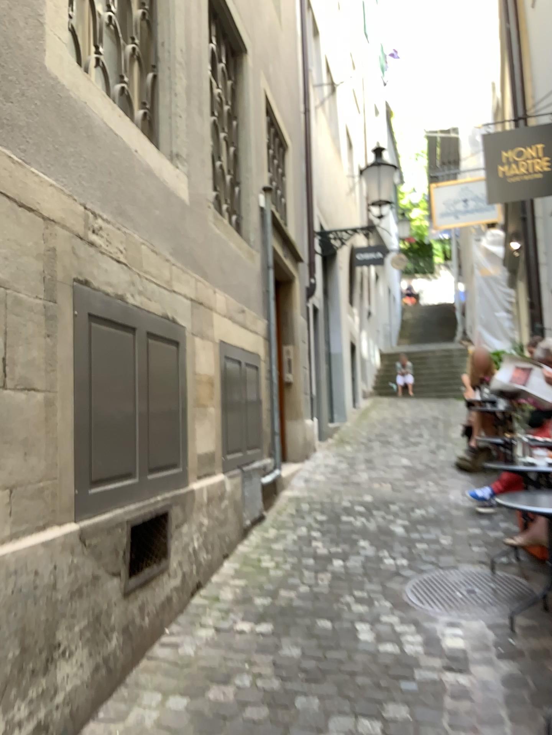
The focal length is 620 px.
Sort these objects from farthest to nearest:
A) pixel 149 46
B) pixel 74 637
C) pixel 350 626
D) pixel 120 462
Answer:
pixel 149 46
pixel 350 626
pixel 120 462
pixel 74 637

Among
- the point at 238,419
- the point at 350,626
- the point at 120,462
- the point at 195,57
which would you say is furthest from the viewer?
the point at 238,419

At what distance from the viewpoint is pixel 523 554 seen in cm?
371

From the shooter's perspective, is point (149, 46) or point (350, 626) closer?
point (350, 626)

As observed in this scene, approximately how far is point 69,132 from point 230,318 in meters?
2.15

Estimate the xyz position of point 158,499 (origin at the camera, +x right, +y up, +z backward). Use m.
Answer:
(-0.55, -0.62, -2.88)

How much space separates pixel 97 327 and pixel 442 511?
3.46 metres

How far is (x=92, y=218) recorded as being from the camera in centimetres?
246

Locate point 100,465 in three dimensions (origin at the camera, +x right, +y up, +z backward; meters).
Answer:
(-0.69, -0.39, -2.41)

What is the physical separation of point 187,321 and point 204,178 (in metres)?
1.09

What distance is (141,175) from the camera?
117 inches

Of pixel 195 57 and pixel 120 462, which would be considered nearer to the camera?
pixel 120 462

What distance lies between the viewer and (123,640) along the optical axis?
2.47 meters

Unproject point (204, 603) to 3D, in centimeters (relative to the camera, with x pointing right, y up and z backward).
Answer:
(-38, -122, -319)

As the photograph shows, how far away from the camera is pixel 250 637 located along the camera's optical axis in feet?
9.21

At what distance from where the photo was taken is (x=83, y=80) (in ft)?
8.15

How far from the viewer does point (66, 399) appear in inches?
86.1

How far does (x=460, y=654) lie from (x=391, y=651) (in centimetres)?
29

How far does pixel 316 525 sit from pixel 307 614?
1.60 m

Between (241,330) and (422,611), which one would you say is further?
(241,330)

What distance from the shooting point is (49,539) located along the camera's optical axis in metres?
2.00

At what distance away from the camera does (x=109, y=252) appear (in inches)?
102

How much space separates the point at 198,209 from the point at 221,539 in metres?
2.04
